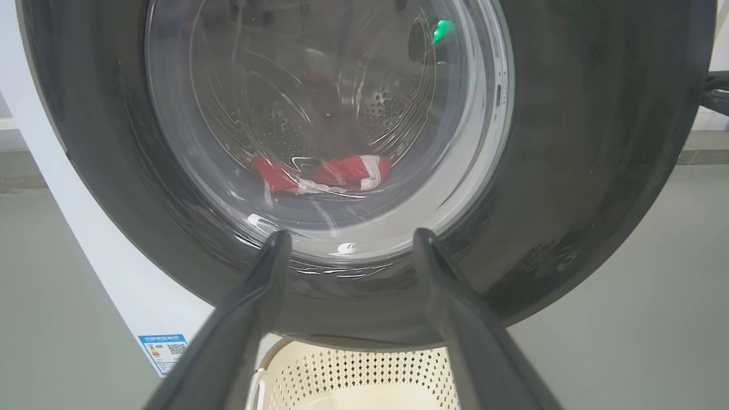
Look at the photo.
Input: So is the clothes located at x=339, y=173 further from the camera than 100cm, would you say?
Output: no
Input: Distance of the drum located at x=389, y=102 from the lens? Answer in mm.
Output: about 378mm
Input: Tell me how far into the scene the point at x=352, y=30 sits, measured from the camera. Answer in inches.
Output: about 12.9in
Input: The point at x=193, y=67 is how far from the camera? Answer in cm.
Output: about 31.3cm
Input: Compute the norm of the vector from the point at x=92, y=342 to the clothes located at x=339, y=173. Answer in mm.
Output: about 626mm
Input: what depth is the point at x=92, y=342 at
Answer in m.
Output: about 0.584m
